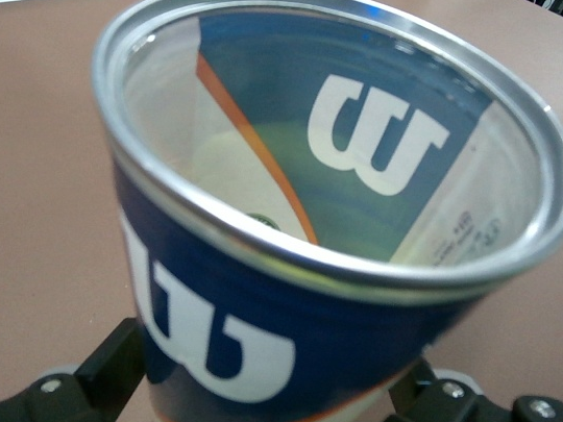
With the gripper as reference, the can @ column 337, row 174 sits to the right.
